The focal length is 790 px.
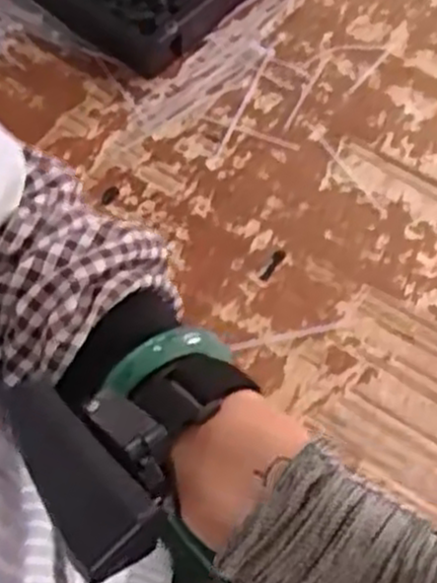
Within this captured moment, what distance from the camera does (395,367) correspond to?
618 mm

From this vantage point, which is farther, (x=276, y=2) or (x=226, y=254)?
(x=276, y=2)

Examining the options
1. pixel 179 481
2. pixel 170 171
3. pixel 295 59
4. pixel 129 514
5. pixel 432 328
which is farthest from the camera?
pixel 295 59

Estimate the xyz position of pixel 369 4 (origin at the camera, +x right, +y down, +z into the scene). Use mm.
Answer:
(160, -303, 833)

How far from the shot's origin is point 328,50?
31.20 inches

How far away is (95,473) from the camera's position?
0.270 m

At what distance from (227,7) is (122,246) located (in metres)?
0.550

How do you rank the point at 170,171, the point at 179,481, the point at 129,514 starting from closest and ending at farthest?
1. the point at 129,514
2. the point at 179,481
3. the point at 170,171

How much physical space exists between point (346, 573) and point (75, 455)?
101 millimetres

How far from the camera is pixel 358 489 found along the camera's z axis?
0.269 meters

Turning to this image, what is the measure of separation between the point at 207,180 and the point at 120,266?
38.8 centimetres

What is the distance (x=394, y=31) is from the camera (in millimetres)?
811

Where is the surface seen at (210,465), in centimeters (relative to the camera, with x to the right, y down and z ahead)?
(-0.3, 6.4, 29.0)

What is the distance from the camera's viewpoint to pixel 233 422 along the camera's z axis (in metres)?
0.292

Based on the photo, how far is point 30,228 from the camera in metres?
0.324

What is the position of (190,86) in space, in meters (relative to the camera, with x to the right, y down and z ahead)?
(-0.026, -0.198, 0.765)

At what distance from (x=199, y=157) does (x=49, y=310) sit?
0.429m

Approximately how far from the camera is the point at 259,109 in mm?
749

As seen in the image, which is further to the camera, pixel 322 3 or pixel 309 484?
pixel 322 3

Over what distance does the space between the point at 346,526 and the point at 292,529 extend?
20mm

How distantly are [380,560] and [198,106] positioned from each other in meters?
0.565

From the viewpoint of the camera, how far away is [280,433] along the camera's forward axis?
0.944ft

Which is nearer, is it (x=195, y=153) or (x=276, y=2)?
(x=195, y=153)
